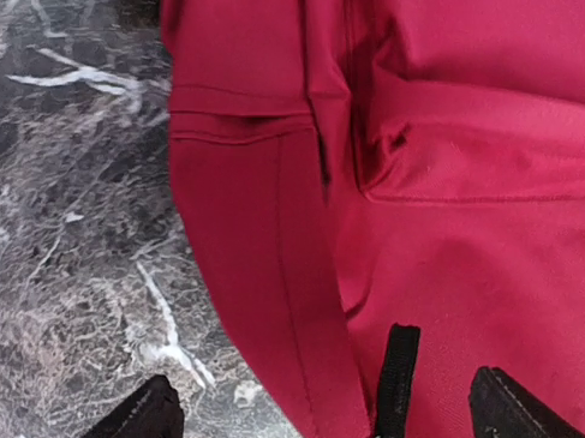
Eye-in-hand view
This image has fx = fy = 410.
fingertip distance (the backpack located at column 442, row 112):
111 mm
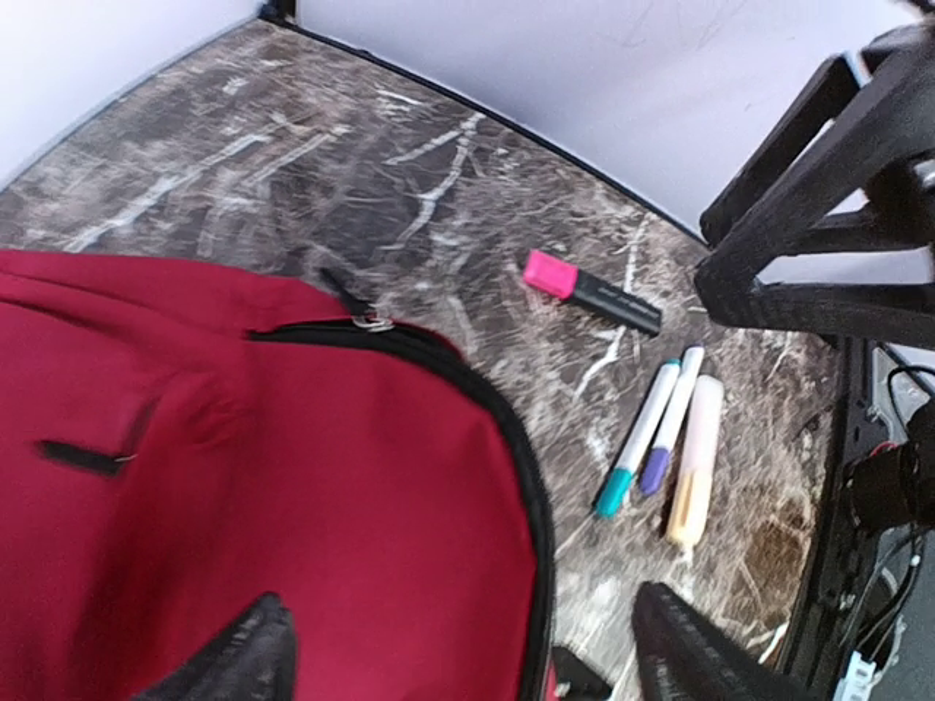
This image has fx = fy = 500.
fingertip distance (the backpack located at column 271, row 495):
154 mm
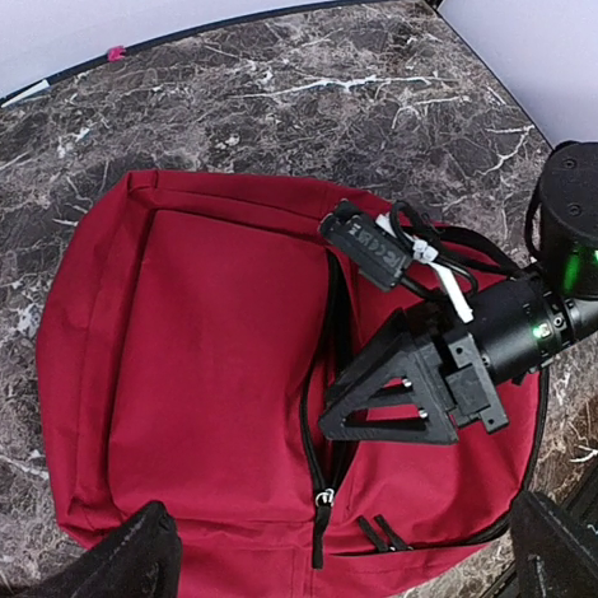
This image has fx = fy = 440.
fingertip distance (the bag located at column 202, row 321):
236 mm
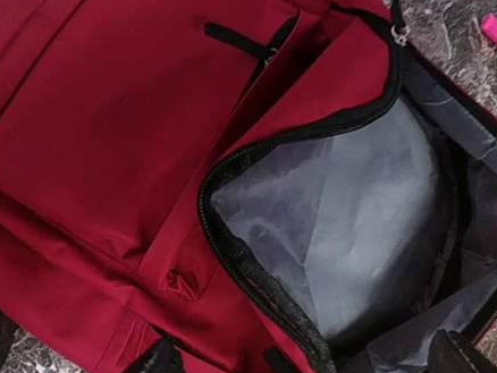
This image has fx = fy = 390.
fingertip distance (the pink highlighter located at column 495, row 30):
403 mm
